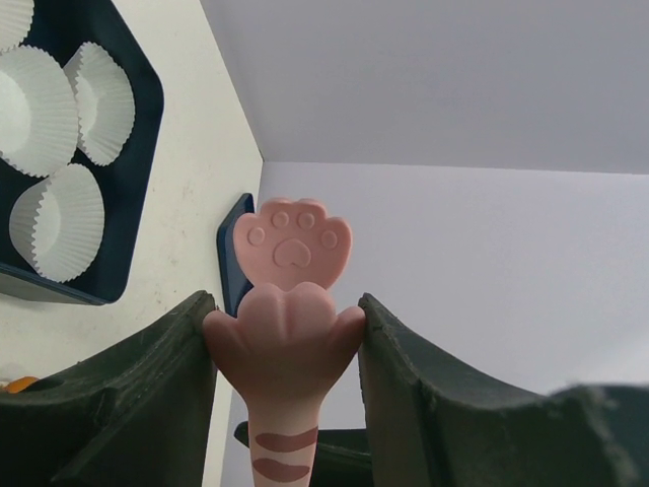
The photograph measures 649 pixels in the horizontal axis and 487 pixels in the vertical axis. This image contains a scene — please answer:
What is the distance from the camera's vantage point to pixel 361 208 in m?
0.939

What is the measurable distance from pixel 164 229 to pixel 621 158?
86.4 centimetres

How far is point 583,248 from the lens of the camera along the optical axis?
2.878ft

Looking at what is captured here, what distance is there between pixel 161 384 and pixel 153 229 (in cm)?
41.4

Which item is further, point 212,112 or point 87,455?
point 212,112

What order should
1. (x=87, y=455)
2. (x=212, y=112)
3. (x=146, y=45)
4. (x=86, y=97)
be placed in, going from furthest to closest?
(x=212, y=112) → (x=146, y=45) → (x=86, y=97) → (x=87, y=455)

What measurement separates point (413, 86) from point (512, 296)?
434 mm

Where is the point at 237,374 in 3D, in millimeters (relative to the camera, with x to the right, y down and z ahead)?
(-25, 37, 123)

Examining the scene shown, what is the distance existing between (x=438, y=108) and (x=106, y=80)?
0.589 m

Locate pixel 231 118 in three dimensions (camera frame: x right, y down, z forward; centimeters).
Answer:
(-15.3, -20.5, 71.3)

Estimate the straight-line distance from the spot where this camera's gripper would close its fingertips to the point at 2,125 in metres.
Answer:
0.232

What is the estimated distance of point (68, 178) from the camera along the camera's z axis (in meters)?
0.291

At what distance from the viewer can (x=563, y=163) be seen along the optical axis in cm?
90.7

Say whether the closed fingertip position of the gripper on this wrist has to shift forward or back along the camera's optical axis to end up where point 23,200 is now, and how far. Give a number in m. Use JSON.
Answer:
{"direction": "forward", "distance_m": 0.113}

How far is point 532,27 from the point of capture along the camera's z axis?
612mm

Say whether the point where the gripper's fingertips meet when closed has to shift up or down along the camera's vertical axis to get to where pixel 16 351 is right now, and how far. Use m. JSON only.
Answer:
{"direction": "down", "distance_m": 0.053}

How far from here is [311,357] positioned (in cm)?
12.1

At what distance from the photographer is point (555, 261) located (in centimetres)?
87.2

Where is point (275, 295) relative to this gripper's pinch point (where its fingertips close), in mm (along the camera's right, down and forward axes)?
(0, -5, -32)

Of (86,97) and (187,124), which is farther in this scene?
(187,124)

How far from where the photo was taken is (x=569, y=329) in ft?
2.710

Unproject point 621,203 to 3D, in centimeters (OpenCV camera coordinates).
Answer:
(59.1, -8.0, 90.4)

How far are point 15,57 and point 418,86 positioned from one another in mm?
609

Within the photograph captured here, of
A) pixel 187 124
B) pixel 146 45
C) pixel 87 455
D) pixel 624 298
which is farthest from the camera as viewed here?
pixel 624 298

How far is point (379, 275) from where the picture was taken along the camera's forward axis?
88.6 cm

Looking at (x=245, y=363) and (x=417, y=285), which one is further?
(x=417, y=285)

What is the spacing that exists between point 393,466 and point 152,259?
430 mm
